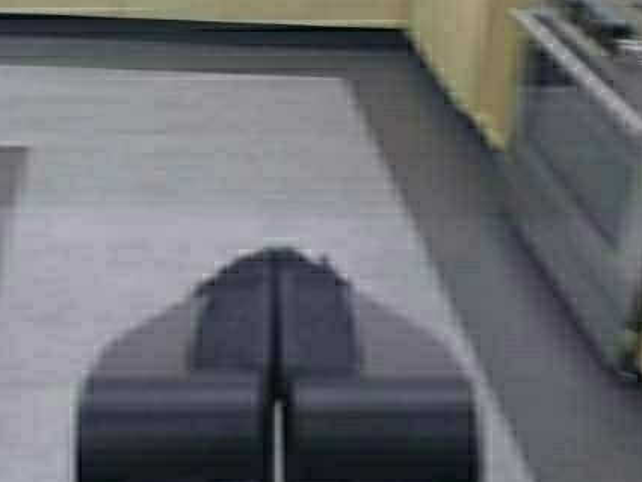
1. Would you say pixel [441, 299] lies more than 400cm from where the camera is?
no
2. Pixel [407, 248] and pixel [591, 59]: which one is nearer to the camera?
pixel [591, 59]
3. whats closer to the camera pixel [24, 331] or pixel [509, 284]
pixel [24, 331]
